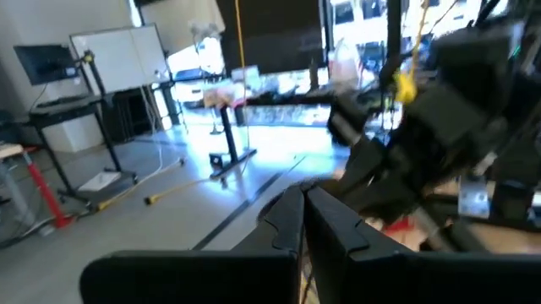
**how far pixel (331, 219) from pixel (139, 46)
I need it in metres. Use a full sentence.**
Measured point to point, pixel (331, 219) and pixel (139, 46) are 4.50 meters apart.

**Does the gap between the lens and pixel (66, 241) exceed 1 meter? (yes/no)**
Yes

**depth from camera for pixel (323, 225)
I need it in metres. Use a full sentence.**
The camera is separated from pixel (323, 225) by 0.07 meters.

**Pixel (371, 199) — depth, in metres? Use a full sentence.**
Seen from the camera, pixel (371, 199) lies at a depth of 0.22 meters.

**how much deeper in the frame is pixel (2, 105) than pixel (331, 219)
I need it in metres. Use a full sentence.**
Subtracting the depth of pixel (331, 219) from that of pixel (2, 105) gives 3.00 meters.

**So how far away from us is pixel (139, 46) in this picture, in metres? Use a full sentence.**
Measured from the camera, pixel (139, 46) is 3.84 meters away.

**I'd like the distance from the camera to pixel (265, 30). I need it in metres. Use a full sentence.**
The estimated depth of pixel (265, 30) from the camera is 3.35 meters.

